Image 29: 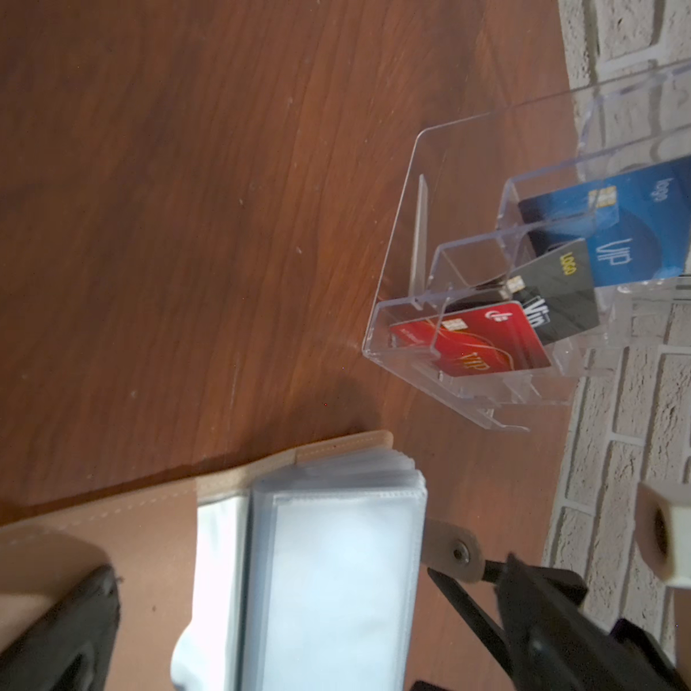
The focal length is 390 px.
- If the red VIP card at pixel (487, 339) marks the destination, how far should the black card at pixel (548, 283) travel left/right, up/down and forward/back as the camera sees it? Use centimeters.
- Left 1.5 cm, down 2.0 cm, forward 2.0 cm.
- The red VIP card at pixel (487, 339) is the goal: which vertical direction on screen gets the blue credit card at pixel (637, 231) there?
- Down.
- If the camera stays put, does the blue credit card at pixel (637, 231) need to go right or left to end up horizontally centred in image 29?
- Left.
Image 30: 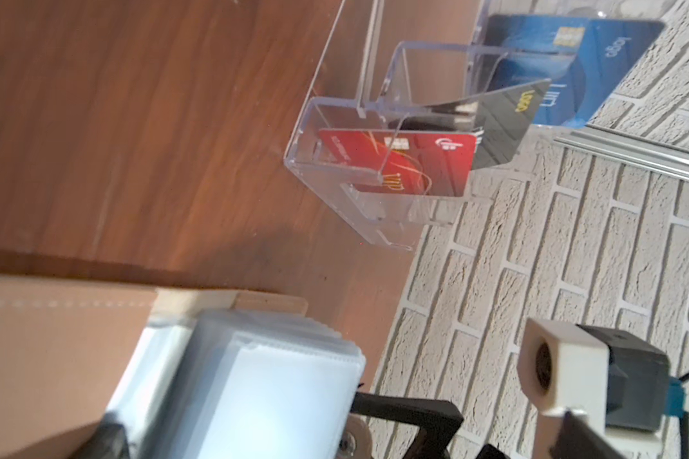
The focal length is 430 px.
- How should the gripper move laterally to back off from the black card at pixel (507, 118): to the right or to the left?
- Left.
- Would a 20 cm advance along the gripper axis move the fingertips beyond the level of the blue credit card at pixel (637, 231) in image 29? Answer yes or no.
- Yes.
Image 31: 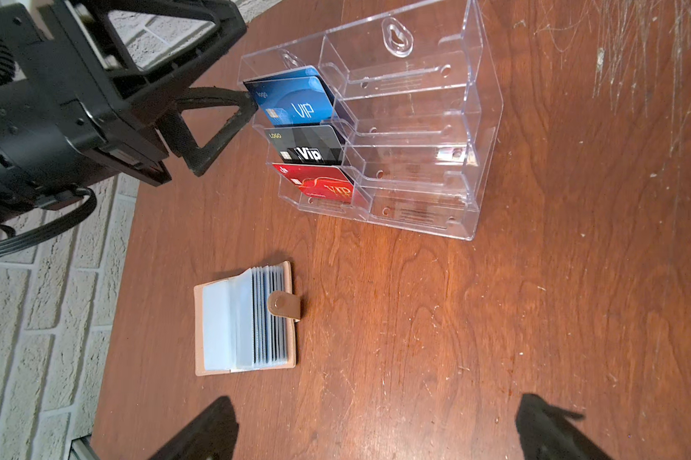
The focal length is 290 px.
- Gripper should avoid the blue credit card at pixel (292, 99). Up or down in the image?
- Down.
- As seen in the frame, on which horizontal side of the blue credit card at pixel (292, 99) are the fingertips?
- Right.
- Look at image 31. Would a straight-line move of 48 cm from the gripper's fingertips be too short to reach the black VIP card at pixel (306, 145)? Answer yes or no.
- No.
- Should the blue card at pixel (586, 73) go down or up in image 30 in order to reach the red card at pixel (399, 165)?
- Down.
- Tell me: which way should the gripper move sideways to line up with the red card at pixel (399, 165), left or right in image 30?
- Right.
